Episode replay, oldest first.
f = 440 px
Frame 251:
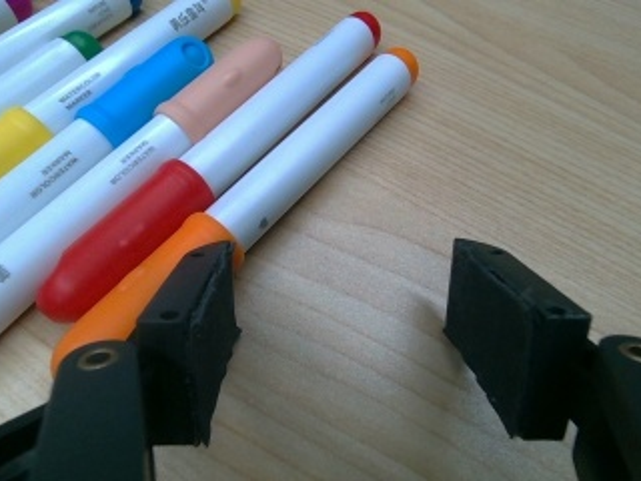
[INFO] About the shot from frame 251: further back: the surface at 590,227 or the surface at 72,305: The surface at 590,227
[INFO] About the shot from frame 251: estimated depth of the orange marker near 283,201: 4.6 inches
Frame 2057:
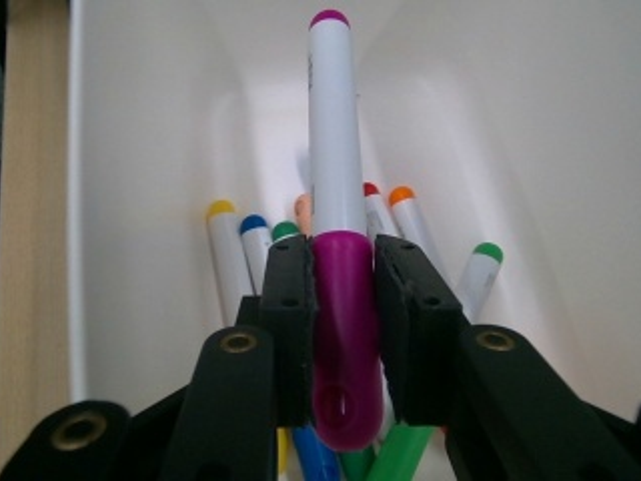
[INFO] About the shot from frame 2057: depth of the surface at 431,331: 2.9 inches
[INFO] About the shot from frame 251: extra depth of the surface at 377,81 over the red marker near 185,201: 1.0 inches
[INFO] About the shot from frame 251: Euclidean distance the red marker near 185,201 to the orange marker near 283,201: 1.0 inches
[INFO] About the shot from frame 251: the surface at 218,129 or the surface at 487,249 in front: The surface at 487,249
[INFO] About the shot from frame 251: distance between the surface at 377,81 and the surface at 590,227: 3.0 inches
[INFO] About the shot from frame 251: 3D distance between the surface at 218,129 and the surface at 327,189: 1.4 inches
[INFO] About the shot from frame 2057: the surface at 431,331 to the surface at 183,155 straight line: 7.0 inches
